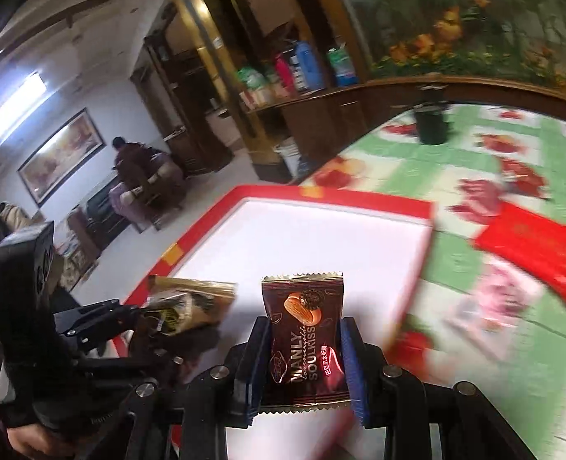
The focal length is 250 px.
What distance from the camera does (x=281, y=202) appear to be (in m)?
0.317

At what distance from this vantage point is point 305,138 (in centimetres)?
164.2

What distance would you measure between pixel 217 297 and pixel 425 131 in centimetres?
37.1

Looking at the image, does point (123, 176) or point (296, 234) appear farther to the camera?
point (123, 176)

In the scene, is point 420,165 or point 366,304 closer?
point 366,304

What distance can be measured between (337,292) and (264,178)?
2.403 m

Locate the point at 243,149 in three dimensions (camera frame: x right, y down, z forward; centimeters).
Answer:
(-66.0, -131.5, 396.0)

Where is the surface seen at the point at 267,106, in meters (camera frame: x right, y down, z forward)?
(-0.126, -0.921, 1.723)

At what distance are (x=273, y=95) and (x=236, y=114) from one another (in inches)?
18.70

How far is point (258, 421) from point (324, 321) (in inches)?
3.44

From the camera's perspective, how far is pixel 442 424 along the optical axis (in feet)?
0.158

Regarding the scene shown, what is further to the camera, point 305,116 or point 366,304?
point 305,116

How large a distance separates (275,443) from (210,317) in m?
0.093

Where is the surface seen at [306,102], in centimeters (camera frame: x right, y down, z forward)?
(12.9, -78.2, 141.1)

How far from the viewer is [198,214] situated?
2565 millimetres

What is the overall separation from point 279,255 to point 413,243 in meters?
0.125

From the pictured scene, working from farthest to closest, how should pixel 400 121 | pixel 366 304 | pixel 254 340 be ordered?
pixel 400 121
pixel 366 304
pixel 254 340

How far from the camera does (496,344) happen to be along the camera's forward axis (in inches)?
3.73

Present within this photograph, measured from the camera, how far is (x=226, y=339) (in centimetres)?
18.8

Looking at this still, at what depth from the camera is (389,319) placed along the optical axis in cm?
15.2

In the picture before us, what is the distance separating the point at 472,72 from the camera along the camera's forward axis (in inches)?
30.06

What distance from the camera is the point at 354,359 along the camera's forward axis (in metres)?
0.079

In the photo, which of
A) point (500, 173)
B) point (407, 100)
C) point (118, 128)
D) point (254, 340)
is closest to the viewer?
point (254, 340)
